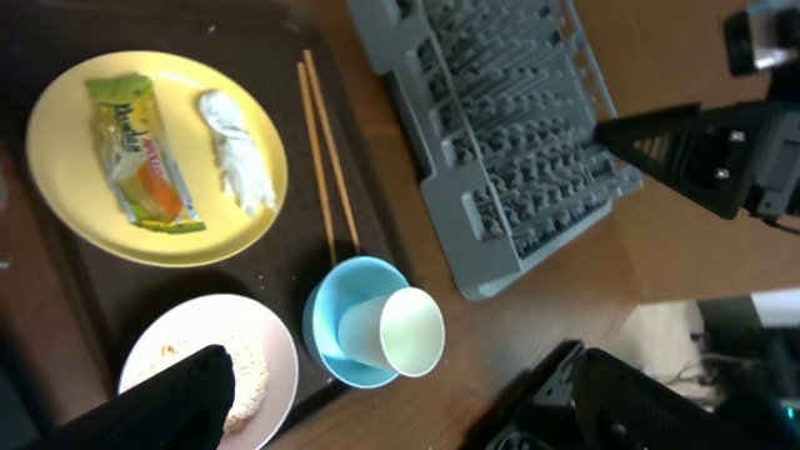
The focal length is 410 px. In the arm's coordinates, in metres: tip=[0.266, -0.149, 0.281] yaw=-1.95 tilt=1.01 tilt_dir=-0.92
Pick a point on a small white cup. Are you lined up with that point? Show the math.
Small white cup: pixel (394, 330)
Where the gripper would land, going straight down: (159, 372)
Error right in the picture ≈ 0.173 m
Error up in the picture ≈ 0.040 m
Picture right, in the arm's axes = (cos(yaw), sin(yaw)) = (cos(-1.95), sin(-1.95)) = (-0.370, -0.929)
Picture up, in the arm's axes = (-sin(yaw), cos(yaw)) = (0.929, -0.370)
Move = error right · picture right + error up · picture up = 0.173 · (-0.370, -0.929) + 0.040 · (0.929, -0.370) = (-0.027, -0.176) m
Target = tip + move = (0.266, -0.149) + (-0.027, -0.176) = (0.239, -0.325) m
Length of the move = √((-0.027)² + (-0.176)²) = 0.178 m
Lined up (within 0.02 m)? 0.178 ≥ 0.02, so no
